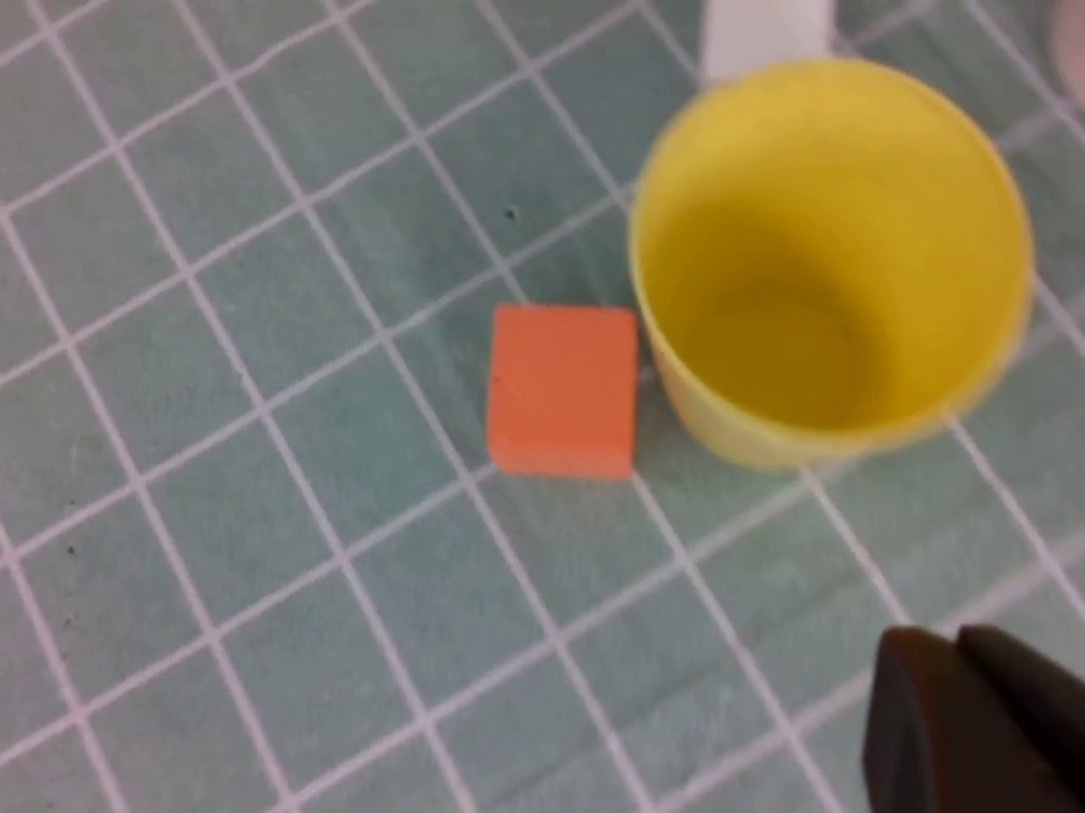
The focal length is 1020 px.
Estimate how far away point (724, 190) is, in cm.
25.8
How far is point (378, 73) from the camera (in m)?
0.324
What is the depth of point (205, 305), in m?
0.308
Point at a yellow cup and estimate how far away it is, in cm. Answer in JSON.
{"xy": [831, 254], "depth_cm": 28.1}
